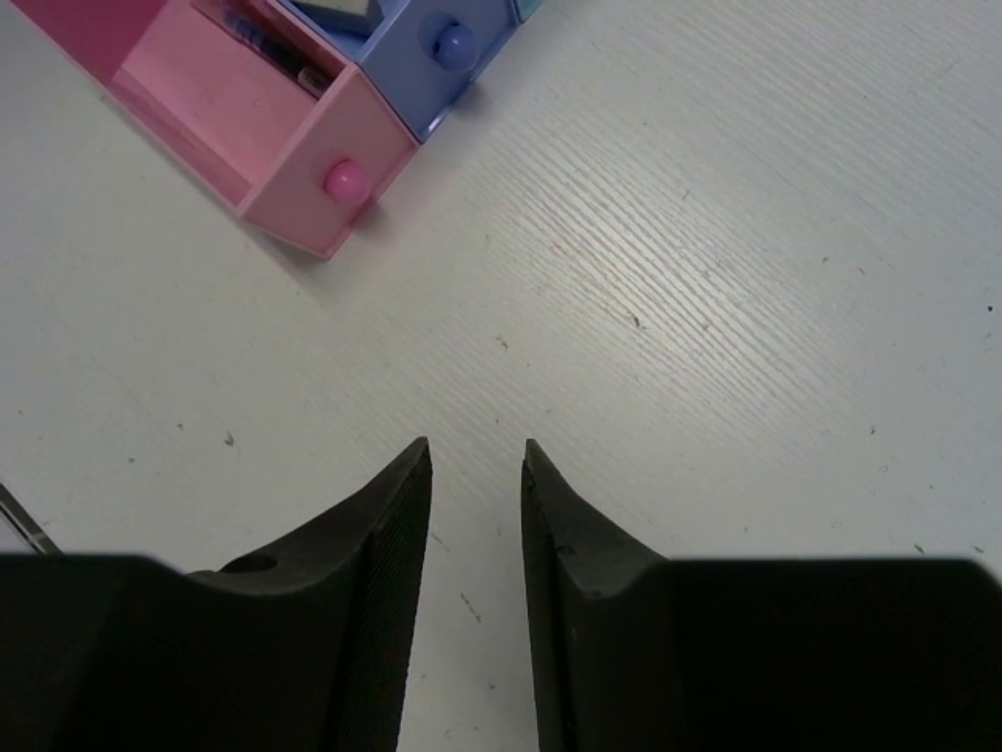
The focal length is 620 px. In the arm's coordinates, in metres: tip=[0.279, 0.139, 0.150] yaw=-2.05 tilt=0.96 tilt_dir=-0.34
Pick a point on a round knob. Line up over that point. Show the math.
Round knob: pixel (349, 187)
Where the gripper would land: (543, 439)
Gap right in the picture ≈ -0.079 m
Gap up in the picture ≈ 0.107 m
Picture right, in the arm's axes = (cos(yaw), sin(yaw)) = (cos(-2.05), sin(-2.05)) = (-0.461, -0.887)
Picture up, in the arm's axes = (-sin(yaw), cos(yaw)) = (0.887, -0.461)
Move = gap right * picture right + gap up * picture up = -0.079 * (-0.461, -0.887) + 0.107 * (0.887, -0.461) = (0.131, 0.021) m
New position = tip + move = (0.279, 0.139) + (0.131, 0.021) = (0.410, 0.160) m
Length of the move = sqrt(0.131^2 + 0.021^2) = 0.133 m
Lined up to begin with (within 0.02 m)? 0.133 >= 0.02, so no
